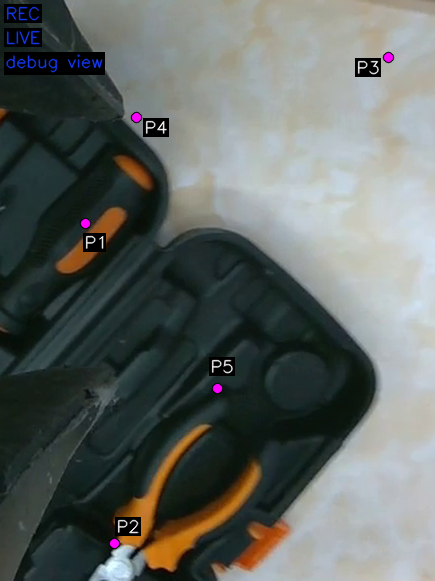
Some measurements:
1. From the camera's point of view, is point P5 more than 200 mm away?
Yes
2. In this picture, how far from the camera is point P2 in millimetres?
312 mm
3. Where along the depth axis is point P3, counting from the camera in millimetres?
286 mm
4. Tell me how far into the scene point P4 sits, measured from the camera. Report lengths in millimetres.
268 mm
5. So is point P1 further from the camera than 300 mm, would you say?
No
